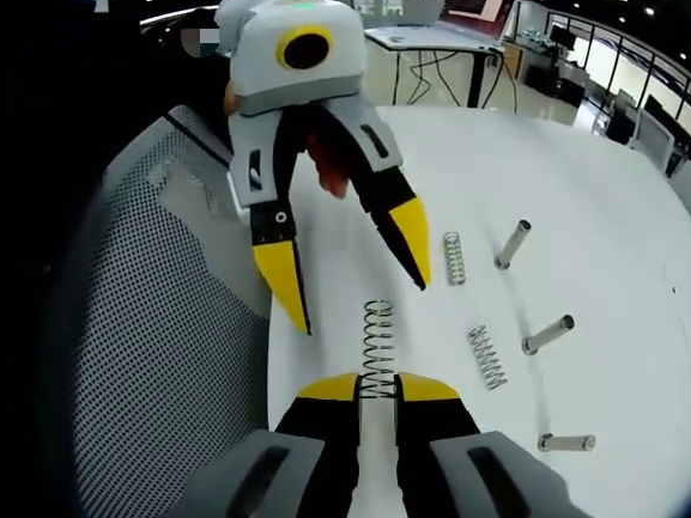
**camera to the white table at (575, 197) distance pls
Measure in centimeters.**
The depth of the white table at (575, 197) is 25.7 centimeters.

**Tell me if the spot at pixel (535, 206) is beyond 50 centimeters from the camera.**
no

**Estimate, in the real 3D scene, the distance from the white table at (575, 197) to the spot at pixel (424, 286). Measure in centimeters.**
Measured in 3D, the distance from the white table at (575, 197) to the spot at pixel (424, 286) is 34.0 centimeters.

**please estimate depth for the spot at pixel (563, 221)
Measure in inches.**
The spot at pixel (563, 221) has a depth from the camera of 9.2 inches.

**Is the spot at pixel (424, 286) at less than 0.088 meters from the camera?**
no

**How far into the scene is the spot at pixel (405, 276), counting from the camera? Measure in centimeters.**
The spot at pixel (405, 276) has a depth from the camera of 21.9 centimeters.

